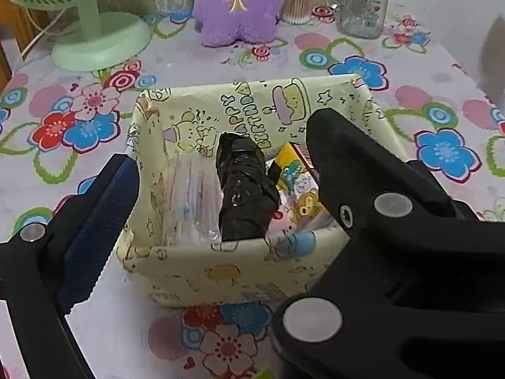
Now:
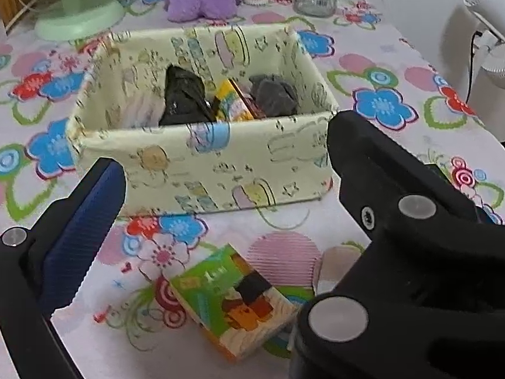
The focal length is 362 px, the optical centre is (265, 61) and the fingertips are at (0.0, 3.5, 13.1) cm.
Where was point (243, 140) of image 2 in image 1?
[328, 246]
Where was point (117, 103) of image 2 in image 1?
[159, 171]
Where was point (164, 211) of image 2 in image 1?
[227, 302]
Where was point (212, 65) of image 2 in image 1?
[268, 122]
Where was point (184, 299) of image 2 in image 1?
out of view
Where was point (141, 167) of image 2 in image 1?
[207, 278]
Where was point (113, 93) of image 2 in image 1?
[154, 162]
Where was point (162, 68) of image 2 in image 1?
[210, 128]
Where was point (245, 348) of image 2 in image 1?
out of view
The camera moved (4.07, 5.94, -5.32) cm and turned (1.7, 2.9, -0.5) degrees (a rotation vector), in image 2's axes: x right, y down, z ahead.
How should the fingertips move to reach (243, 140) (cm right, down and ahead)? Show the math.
Same point in image 1: (328, 246)
Lens distortion: too large to triangulate
Depth ~ 23.6 cm
Right of the camera ~ -1.5 cm
Down from the camera ~ 5.3 cm
From the fingertips = (right, down, depth) - fingertips = (-1.5, 5.3, 23.6) - (0.0, 3.5, 13.1) = (-1.5, 1.8, 10.5) cm
Would closing now pinch that exact spot? no
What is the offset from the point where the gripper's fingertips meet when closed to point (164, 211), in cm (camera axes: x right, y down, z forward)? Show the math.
Same point in image 1: (227, 302)
Lens distortion: too large to triangulate
Depth ~ 26.3 cm
Right of the camera ~ -8.0 cm
Down from the camera ~ 12.0 cm
From the fingertips = (right, down, depth) - fingertips = (-8.0, 12.0, 26.3) - (0.0, 3.5, 13.1) = (-8.0, 8.5, 13.2) cm
Would closing now pinch that exact spot? no
